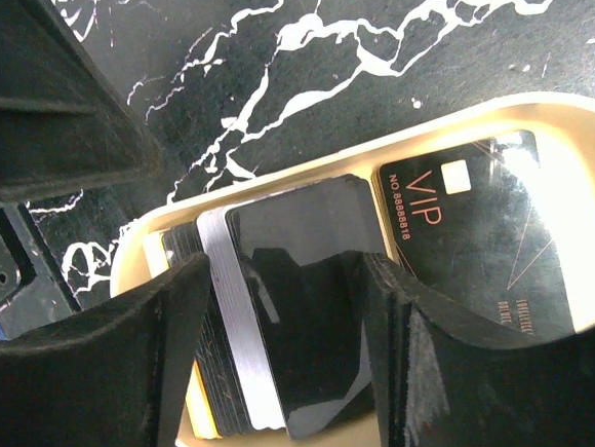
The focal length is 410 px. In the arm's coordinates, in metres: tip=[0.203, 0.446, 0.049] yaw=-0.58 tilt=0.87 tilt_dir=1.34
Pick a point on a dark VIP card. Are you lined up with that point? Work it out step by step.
Dark VIP card: at (466, 209)
Spot straight below the gripper: (284, 258)
Offset right in the image ≈ 0.063 m
Offset up in the image ≈ 0.019 m
Image right, in the arm's axes = (cos(yaw), sin(yaw)) = (cos(-0.58), sin(-0.58)) = (0.836, -0.548)
Image up, in the arm's axes = (-sin(yaw), cos(yaw)) = (0.548, 0.836)
Move = offset right × image right + offset up × image up = 0.063 × (0.836, -0.548) + 0.019 × (0.548, 0.836) = (0.063, -0.019) m
Target = tip + move = (0.203, 0.446) + (0.063, -0.019) = (0.266, 0.427) m
Length of the move = √(0.063² + (-0.019)²) = 0.066 m
Lined up (within 0.02 m)? 0.066 ≥ 0.02, so no
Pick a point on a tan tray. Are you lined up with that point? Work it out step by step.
Tan tray: at (585, 138)
Spot straight below the gripper: (284, 258)
Offset right in the image ≈ 0.098 m
Offset up in the image ≈ 0.042 m
Image right, in the arm's axes = (cos(yaw), sin(yaw)) = (cos(-0.58), sin(-0.58)) = (0.836, -0.548)
Image up, in the arm's axes = (-sin(yaw), cos(yaw)) = (0.548, 0.836)
Move = offset right × image right + offset up × image up = 0.098 × (0.836, -0.548) + 0.042 × (0.548, 0.836) = (0.105, -0.019) m
Target = tip + move = (0.203, 0.446) + (0.105, -0.019) = (0.308, 0.427) m
Length of the move = √(0.105² + (-0.019)²) = 0.107 m
Lined up (within 0.02 m)? 0.107 ≥ 0.02, so no
